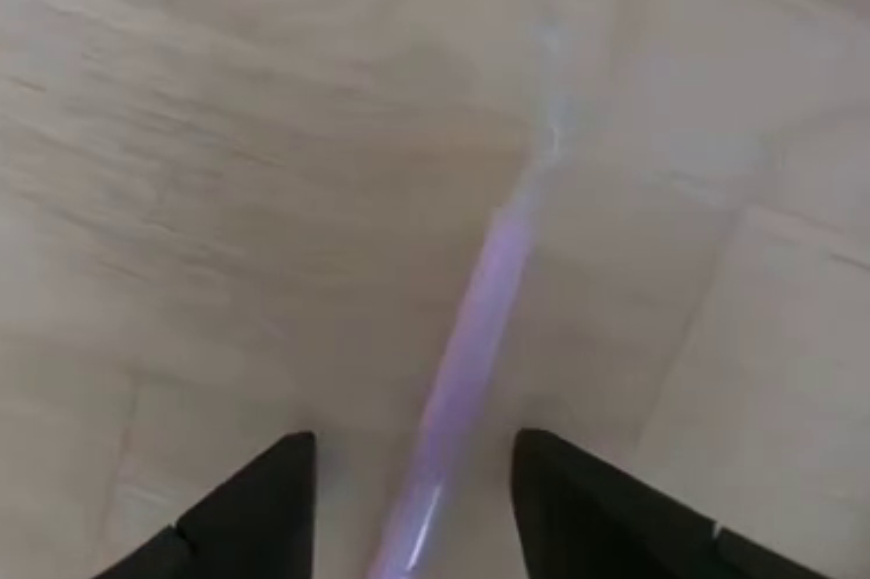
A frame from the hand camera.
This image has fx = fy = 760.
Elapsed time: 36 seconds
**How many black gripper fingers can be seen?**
Two

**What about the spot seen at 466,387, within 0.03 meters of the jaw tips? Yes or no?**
yes

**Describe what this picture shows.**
A blurry, slender purple object with a pale, see-through end lies on a light wooden surface, with dark gripper fingers reaching in from the bottom edge.

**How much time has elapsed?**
36 seconds

